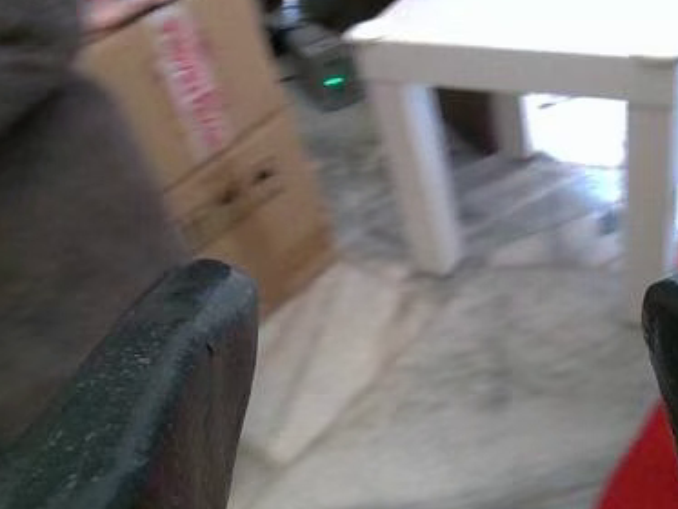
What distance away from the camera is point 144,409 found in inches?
2.58

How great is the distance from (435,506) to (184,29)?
561 mm

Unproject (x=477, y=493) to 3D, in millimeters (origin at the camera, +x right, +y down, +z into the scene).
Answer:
(140, 241, 732)

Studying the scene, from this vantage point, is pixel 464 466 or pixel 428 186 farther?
pixel 428 186

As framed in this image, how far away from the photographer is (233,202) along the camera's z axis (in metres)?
0.898

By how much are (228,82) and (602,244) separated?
1.670 feet

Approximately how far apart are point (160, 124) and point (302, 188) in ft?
0.709

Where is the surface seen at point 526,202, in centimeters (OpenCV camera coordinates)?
(26.9, -7.4, 103.4)

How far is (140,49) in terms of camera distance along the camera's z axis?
77.4 cm

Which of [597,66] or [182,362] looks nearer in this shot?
[182,362]

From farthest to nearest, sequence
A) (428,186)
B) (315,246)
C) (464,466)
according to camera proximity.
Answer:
1. (315,246)
2. (428,186)
3. (464,466)

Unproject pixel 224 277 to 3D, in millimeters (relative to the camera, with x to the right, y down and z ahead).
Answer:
(-14, 3, 95)

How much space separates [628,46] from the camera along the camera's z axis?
629 millimetres

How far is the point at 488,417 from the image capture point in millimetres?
790

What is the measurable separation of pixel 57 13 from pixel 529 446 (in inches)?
23.03

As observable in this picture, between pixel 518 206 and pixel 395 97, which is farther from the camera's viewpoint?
pixel 518 206

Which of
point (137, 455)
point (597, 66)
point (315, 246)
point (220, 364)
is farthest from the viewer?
point (315, 246)

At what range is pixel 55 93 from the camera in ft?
1.658

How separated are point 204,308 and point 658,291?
0.059 metres

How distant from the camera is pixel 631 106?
65.4cm

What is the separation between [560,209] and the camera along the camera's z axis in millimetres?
1002

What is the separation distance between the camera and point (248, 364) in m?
0.101

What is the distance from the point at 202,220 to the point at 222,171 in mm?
62
